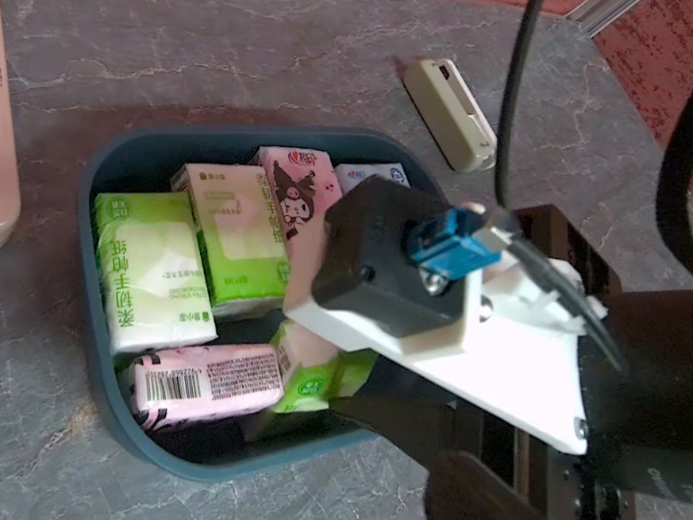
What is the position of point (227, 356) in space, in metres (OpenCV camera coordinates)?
(-0.057, 0.043, 0.257)

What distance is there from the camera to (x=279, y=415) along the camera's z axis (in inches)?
10.94

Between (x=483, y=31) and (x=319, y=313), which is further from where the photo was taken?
(x=483, y=31)

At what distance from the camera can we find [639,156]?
727 mm

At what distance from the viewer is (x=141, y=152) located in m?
0.27

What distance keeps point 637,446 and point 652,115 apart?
0.74 metres

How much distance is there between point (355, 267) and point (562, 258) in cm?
8.8

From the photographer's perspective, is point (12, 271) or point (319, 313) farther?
point (12, 271)

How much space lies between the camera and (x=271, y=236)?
0.30 metres

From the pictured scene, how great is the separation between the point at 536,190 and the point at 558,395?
40.6 centimetres

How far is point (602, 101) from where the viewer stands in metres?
0.74

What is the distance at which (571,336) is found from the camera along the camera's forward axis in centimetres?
21.1

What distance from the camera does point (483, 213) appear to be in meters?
0.18

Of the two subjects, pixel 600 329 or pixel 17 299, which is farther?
pixel 17 299

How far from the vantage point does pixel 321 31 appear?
0.49 m

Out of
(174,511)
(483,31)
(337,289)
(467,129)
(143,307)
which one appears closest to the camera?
(337,289)

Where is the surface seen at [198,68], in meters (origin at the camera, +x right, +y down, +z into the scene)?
(-0.111, -0.137, 0.388)

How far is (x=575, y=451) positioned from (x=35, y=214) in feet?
0.85

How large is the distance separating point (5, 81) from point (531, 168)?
49.0cm

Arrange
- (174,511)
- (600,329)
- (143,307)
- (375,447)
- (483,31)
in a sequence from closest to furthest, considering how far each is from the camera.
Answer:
(600,329), (143,307), (174,511), (375,447), (483,31)

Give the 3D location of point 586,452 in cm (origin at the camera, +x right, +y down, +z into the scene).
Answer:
(6.9, 5.4, 20.8)

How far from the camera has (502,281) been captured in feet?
0.65

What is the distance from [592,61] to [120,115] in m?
0.65
